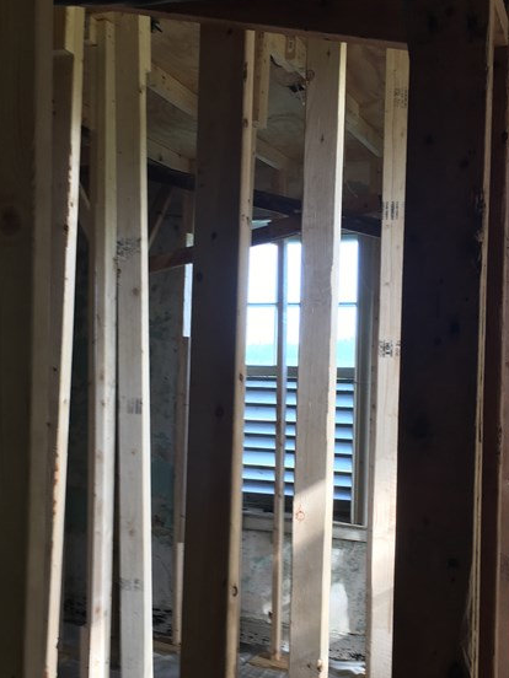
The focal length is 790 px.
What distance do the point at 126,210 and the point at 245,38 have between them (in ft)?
3.48

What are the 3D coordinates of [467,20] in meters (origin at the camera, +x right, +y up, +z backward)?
(0.24, 0.36, -0.94)

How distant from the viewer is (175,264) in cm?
470

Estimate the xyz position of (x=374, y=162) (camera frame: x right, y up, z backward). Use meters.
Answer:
(0.78, 1.14, -5.27)

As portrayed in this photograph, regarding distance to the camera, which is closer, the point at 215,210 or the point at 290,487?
the point at 215,210

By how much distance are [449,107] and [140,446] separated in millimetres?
1716

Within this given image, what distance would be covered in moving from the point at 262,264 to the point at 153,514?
188cm

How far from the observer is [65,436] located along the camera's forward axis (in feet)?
8.06

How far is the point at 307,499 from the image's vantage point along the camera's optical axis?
195 cm

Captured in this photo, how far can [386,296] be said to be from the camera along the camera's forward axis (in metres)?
2.35

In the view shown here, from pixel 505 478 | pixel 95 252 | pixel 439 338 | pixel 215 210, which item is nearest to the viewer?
pixel 439 338

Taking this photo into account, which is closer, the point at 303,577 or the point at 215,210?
the point at 215,210

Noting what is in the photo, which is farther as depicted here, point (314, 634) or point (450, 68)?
point (314, 634)

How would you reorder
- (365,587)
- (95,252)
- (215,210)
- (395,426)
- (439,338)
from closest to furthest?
(439,338), (215,210), (395,426), (95,252), (365,587)

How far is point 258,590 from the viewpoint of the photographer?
5223mm

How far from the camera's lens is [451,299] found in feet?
3.00

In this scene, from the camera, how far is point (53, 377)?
2378mm

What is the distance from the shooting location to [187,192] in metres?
5.30

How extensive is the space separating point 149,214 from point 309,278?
3661mm

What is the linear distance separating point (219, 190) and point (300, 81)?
2.66 m

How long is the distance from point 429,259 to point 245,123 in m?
0.68

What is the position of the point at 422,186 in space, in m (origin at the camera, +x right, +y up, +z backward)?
(0.19, 0.18, -0.94)

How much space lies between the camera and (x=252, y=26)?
1368 mm
